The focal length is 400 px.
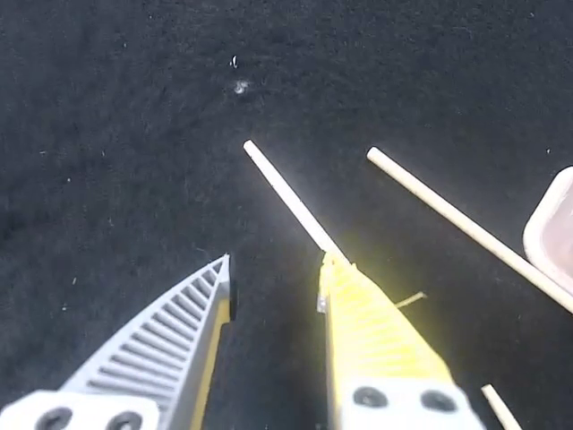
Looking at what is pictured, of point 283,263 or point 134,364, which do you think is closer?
point 134,364

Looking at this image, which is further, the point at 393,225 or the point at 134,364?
the point at 393,225

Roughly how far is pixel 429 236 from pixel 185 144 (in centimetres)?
13.9

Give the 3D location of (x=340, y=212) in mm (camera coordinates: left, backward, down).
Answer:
(-28, -207, -1)

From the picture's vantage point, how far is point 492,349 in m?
0.18

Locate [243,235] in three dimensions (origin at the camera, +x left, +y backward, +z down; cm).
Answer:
(2.1, -20.0, 1.0)

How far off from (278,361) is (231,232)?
0.07 m

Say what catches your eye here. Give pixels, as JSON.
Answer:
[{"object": "long chopstick", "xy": [285, 195]}]

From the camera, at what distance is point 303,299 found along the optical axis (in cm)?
18.6

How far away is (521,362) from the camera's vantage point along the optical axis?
0.574ft

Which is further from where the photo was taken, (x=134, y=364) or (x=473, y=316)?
(x=473, y=316)

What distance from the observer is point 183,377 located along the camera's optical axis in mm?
84

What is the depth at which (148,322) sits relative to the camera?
0.10 metres

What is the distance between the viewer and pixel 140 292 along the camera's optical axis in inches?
7.21

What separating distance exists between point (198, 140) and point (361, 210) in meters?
0.10

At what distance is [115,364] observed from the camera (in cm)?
8.5

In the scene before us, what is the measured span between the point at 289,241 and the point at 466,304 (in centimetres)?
8.6

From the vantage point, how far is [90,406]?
0.07m
